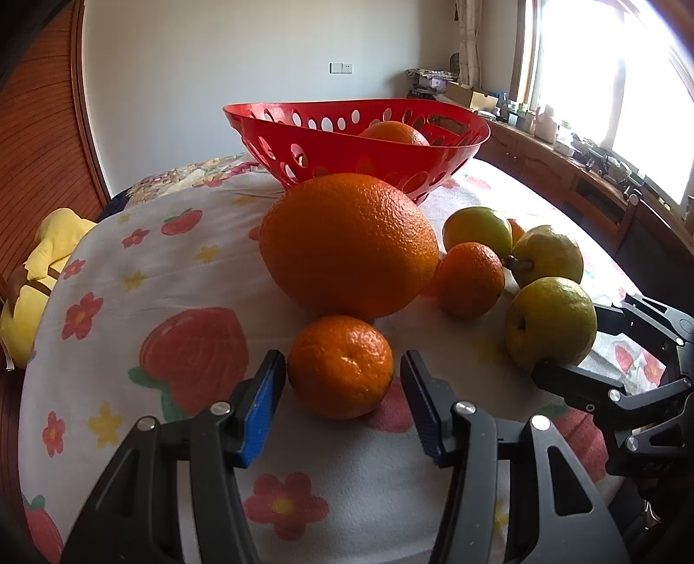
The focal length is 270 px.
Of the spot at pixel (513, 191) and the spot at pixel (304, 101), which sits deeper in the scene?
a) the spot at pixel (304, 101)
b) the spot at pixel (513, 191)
a
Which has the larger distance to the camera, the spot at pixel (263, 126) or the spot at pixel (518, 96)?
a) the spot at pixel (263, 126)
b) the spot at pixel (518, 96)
b
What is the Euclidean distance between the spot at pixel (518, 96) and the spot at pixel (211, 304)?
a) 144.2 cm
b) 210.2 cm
b
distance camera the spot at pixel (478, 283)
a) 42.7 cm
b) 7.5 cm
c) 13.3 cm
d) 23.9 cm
c
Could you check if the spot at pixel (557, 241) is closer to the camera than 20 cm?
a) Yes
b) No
a
